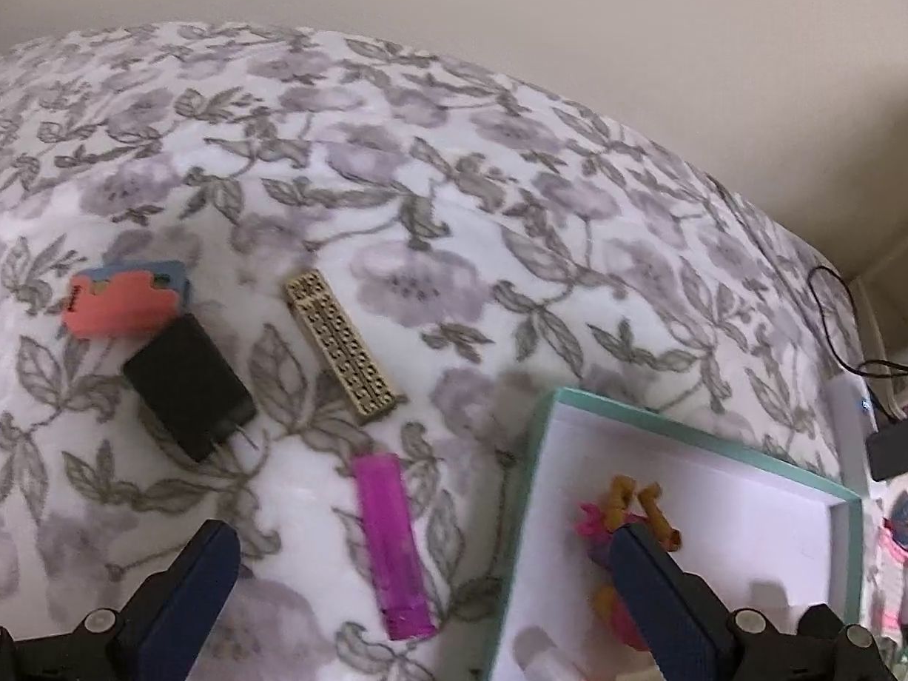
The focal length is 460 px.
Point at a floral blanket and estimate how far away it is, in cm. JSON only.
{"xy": [507, 244], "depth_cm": 26.6}
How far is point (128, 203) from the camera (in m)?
0.234
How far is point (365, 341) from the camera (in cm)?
22.7
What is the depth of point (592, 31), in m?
0.305
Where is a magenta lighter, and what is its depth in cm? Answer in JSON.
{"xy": [396, 568], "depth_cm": 18.0}
